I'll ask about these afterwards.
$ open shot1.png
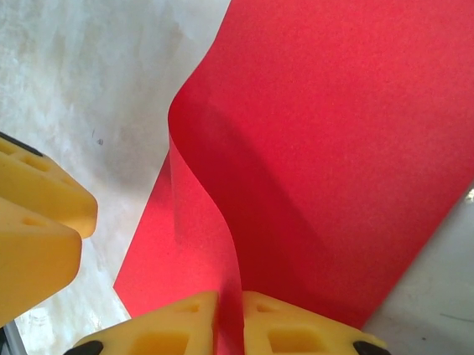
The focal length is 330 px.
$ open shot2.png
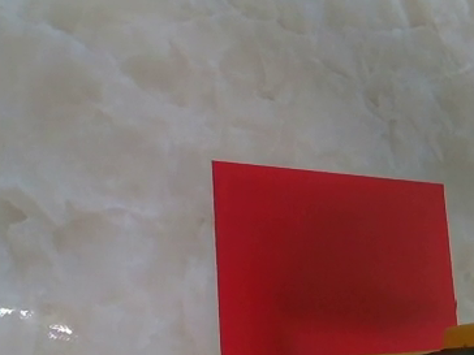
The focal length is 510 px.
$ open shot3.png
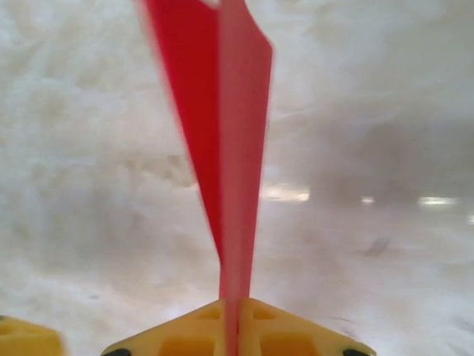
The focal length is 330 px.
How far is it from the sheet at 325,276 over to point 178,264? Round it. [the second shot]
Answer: 9 cm
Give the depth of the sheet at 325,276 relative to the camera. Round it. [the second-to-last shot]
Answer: The depth is 27 cm.
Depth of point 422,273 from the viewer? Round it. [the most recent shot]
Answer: Around 15 cm.
